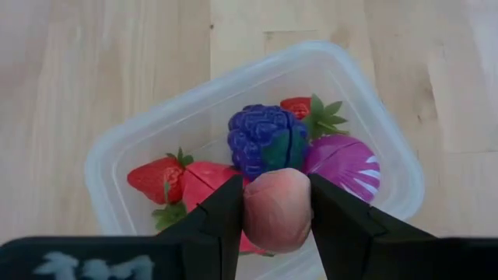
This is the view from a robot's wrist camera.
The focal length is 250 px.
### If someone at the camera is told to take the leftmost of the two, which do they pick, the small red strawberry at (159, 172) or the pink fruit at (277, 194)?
the small red strawberry

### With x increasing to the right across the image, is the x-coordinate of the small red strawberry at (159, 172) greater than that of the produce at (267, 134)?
no

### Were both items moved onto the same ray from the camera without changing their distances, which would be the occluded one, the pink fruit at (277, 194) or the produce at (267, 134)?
the produce

